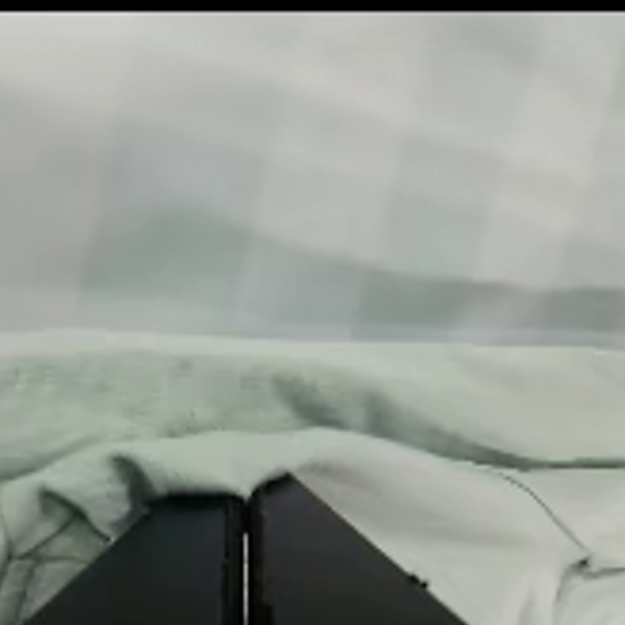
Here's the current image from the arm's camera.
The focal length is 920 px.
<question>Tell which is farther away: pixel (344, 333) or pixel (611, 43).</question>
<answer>pixel (611, 43)</answer>
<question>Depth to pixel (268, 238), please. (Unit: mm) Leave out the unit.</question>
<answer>221</answer>
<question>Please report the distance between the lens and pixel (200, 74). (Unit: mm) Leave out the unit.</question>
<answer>199</answer>
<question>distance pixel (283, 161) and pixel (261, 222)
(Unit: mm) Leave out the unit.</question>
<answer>15</answer>
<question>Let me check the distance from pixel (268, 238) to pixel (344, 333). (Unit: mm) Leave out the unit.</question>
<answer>38</answer>
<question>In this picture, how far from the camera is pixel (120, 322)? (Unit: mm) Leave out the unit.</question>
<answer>201</answer>
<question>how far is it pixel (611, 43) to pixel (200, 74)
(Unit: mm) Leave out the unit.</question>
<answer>142</answer>
